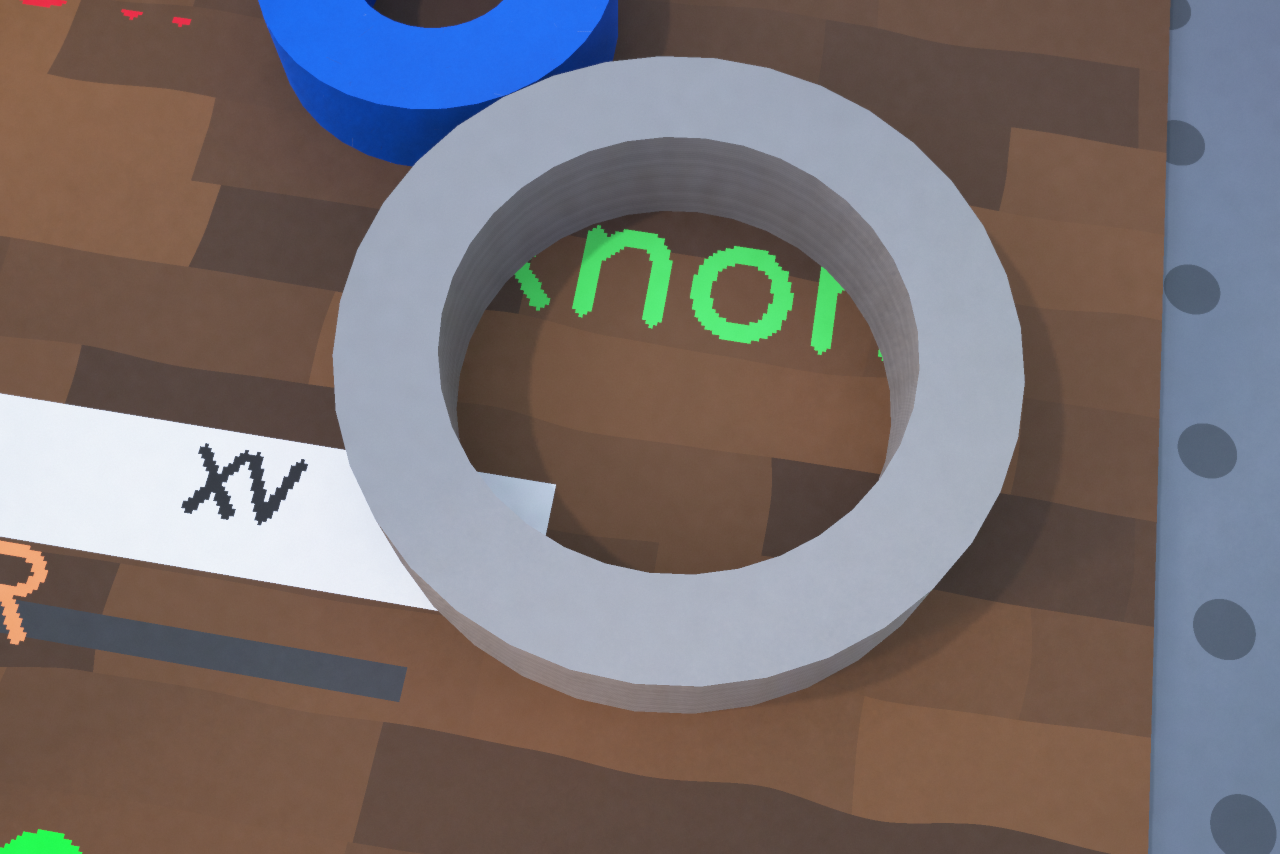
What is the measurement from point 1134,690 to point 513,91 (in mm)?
145

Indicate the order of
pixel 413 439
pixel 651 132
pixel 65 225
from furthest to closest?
pixel 65 225
pixel 651 132
pixel 413 439

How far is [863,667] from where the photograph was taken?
21.2cm

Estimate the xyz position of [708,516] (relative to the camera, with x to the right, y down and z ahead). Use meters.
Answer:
(0.012, 0.015, 0.221)

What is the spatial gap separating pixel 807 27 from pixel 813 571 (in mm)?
120

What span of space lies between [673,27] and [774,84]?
0.04 m

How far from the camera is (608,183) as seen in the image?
0.757 feet

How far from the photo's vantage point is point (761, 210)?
0.774ft

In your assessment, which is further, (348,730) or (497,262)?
(497,262)

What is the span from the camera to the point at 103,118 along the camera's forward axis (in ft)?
0.82

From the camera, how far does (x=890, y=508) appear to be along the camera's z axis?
197 millimetres

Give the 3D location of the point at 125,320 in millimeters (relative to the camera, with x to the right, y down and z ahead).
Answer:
(-92, -19, 234)

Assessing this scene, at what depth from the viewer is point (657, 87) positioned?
22.4cm

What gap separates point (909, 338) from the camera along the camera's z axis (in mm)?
213

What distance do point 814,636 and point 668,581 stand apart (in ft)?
0.07

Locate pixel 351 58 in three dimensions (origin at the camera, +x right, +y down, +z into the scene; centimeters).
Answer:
(-5.1, -6.5, 23.2)

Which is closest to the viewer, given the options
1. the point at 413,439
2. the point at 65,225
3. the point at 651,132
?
the point at 413,439

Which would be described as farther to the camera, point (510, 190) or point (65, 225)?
point (65, 225)

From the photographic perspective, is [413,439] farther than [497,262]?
No

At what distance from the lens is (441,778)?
0.674 ft

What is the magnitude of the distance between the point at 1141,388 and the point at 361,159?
5.84 inches

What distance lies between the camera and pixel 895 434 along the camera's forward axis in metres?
0.22
